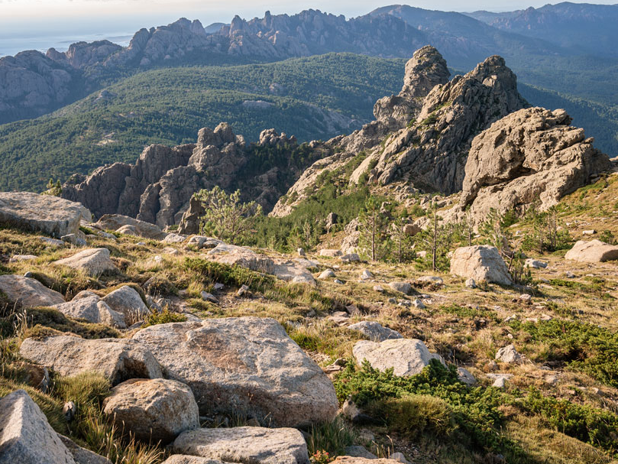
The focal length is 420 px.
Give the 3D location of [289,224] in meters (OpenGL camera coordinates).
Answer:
(-3.59, 1.37, -75.39)

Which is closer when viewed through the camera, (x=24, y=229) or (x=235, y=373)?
(x=235, y=373)

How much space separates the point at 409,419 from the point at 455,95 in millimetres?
81641

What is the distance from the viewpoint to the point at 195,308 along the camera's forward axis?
11.1 m

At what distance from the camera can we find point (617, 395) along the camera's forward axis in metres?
9.43

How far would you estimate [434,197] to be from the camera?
183 feet

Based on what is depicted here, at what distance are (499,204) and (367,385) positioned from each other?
125ft

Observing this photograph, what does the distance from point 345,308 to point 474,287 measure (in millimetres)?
6832

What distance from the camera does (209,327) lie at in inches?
290

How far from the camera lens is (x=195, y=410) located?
5305 mm

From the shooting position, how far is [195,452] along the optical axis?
15.1 feet

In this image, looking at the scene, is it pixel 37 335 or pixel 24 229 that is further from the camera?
pixel 24 229

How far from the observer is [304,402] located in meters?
6.20

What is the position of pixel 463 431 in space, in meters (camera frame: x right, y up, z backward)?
(2.44, -3.19, -6.95)

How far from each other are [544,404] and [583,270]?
651 inches

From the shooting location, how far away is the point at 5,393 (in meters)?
4.47

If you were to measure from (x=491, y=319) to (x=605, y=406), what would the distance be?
4721 mm

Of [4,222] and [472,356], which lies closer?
[472,356]

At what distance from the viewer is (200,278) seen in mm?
13278

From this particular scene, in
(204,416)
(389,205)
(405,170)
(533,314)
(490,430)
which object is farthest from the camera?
(405,170)

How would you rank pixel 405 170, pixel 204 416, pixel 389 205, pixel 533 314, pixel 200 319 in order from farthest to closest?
pixel 405 170, pixel 389 205, pixel 533 314, pixel 200 319, pixel 204 416

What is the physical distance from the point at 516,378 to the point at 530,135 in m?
39.6

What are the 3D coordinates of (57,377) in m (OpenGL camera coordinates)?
(-3.43, -1.98, -5.45)
